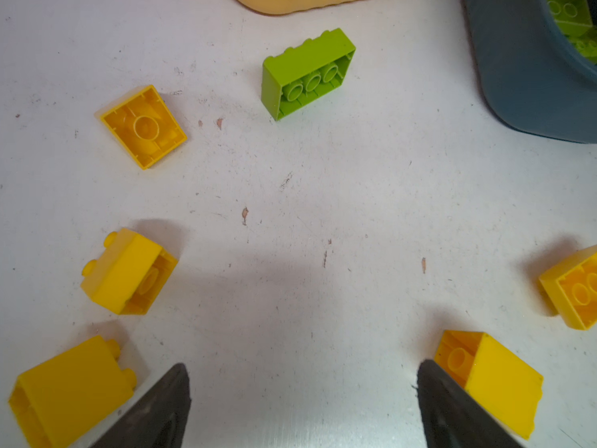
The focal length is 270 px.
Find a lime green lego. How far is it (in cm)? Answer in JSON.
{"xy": [304, 74], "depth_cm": 16.7}
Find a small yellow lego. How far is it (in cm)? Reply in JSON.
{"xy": [126, 279], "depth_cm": 11.8}
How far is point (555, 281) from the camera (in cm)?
17.2
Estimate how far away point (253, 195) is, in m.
0.172
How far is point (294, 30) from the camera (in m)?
0.217
